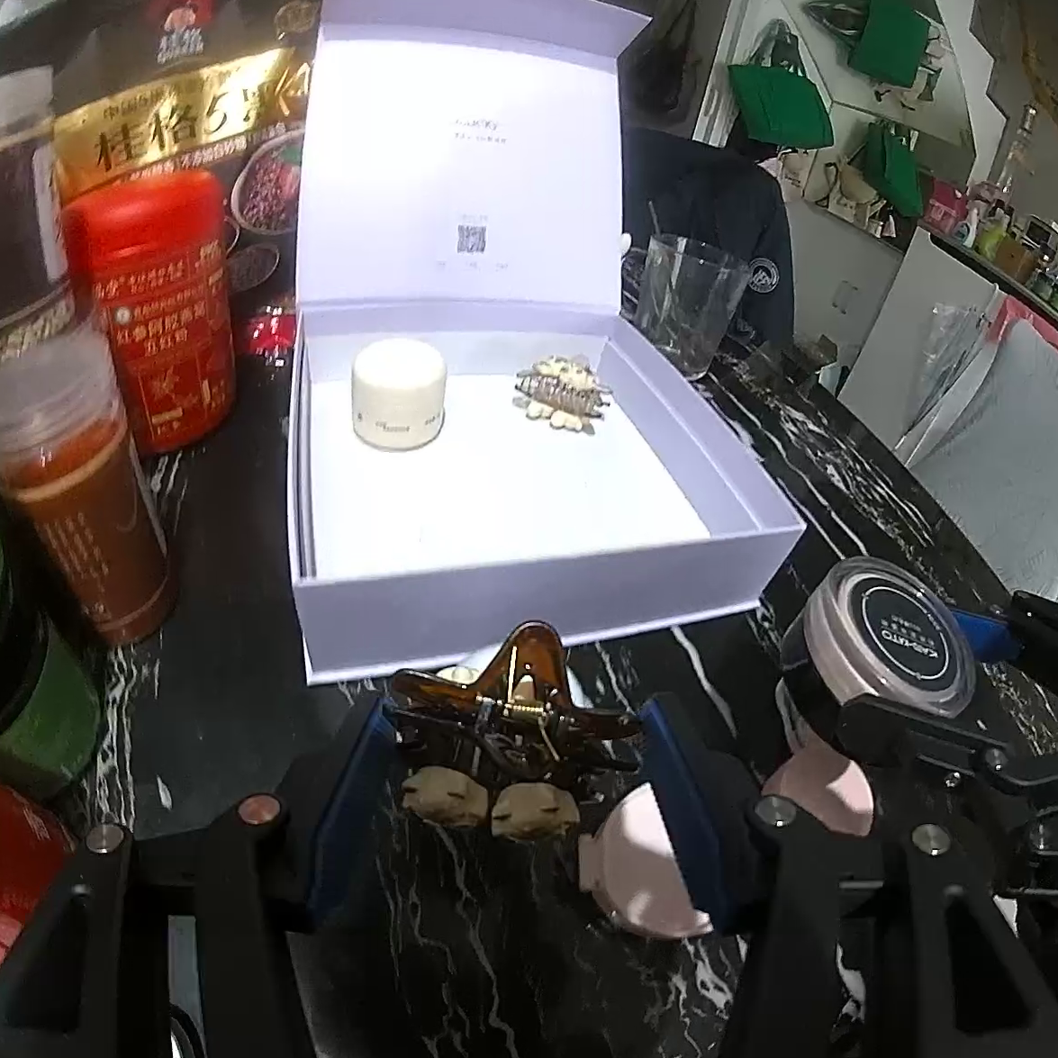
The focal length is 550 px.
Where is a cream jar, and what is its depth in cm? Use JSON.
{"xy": [400, 393], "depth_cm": 27.6}
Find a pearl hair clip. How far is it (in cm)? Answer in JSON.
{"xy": [560, 389], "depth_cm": 32.9}
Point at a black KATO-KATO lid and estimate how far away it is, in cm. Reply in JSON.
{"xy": [884, 644], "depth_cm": 13.5}
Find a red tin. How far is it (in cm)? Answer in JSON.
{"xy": [155, 311], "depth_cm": 21.2}
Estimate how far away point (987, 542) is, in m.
0.762
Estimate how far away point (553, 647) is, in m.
0.116
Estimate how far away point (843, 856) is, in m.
0.064
